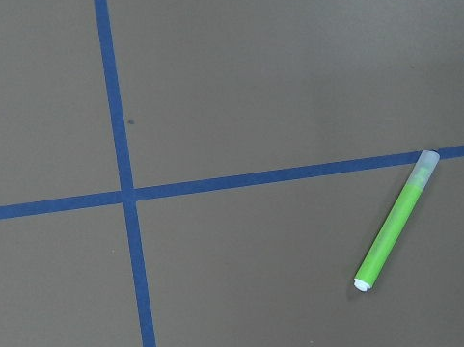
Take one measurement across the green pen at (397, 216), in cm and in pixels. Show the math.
Actual size ≈ 13.9 cm
Endpoints: (359, 290), (432, 150)
Size in the image = sqrt((432 - 359)^2 + (290 - 150)^2) = 158 px
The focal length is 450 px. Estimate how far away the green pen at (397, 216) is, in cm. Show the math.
Depth = focal length * actual size / size in the image = 450 * 13.9 / 158 = 39.6 cm
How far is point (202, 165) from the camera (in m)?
0.373
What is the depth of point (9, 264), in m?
0.350
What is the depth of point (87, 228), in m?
0.359
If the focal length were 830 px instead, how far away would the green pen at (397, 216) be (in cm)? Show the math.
Depth = focal length * actual size / size in the image = 830 * 13.9 / 158 = 73.0 cm
